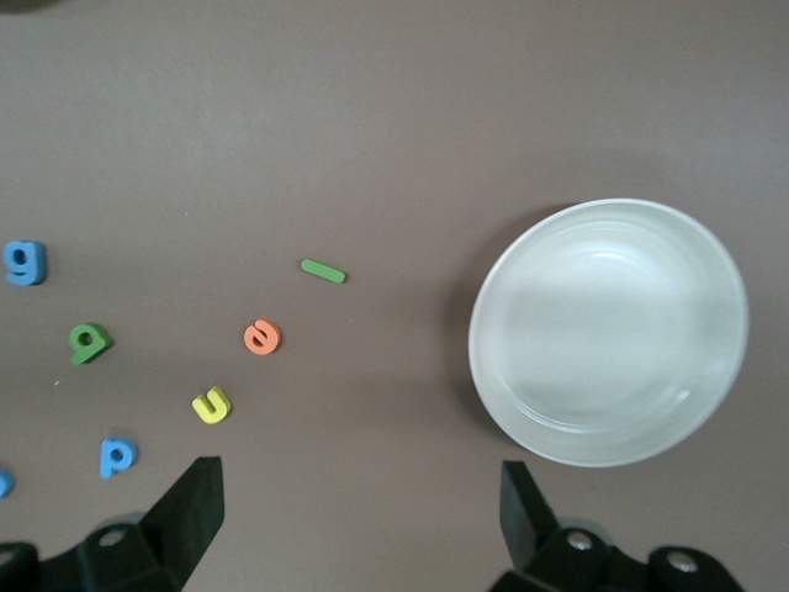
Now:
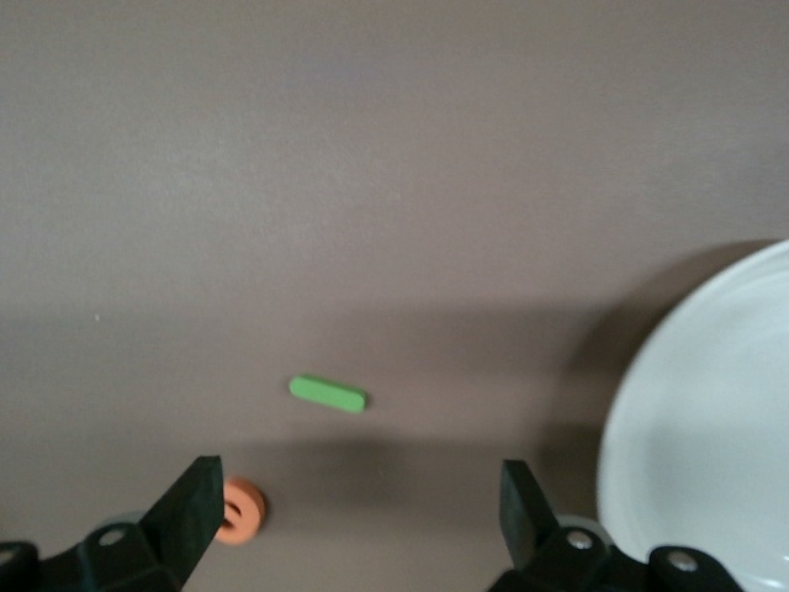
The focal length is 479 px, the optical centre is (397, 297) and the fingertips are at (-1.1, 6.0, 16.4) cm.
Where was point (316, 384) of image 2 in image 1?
[317, 264]
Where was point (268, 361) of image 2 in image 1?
[289, 248]
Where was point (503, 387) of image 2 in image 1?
[429, 272]
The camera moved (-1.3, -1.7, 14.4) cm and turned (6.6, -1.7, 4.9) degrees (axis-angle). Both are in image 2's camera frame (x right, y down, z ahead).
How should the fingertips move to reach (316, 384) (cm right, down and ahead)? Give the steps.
In image 1: (317, 264)
Lens distortion: small
Corrected for the turn = (317, 264) rotated by (-6.6, 1.7, -4.9) degrees = (331, 326)
Disparity in y = 326 − 384 = -58 px
Pixels from centre = 326 − 297 = 29 px
Depth = (focal length × move down − pixels from centre × move ahead) / disparity = (479 × (-1.7) − 29 × 14.4) / (-58) = (-814.3 − 417.6) / (-58) = -1231.9 / (-58) = 21.2 cm
Right of the camera = (x − centre x) × depth / focal length = (316 − 397) × 21.2 / 479 = -3.6 cm
Down from the camera = (y − centre y) × depth / focal length = (384 − 297) × 21.2 / 479 = 3.9 cm
From the fingertips = (right, down, depth) − fingertips = (-3.6, 3.9, 21.2) − (-1.1, 6.0, 16.4) = (-2.5, -2.1, 4.8) cm
Between the fingers? no
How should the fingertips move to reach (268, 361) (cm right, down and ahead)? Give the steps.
In image 1: (289, 248)
Lens distortion: small
Corrected for the turn = (289, 248) rotated by (-6.6, 1.7, -4.9) degrees = (303, 312)
Disparity in y = 312 − 361 = -49 px
Pixels from centre = 312 − 297 = 15 px
Depth = (focal length × move down − pixels from centre × move ahead) / disparity = (479 × (-1.7) − 15 × 14.4) / (-49) = (-814.3 − 216) / (-49) = -1030.3 / (-49) = 21.0 cm
Right of the camera = (x − centre x) × depth / focal length = (268 − 397) × 21.0 / 479 = -5.7 cm
Down from the camera = (y − centre y) × depth / focal length = (361 − 297) × 21.0 / 479 = 2.8 cm
From the fingertips = (right, down, depth) − fingertips = (-5.7, 2.8, 21.0) − (-1.1, 6.0, 16.4) = (-4.6, -3.2, 4.6) cm
Between the fingers? no
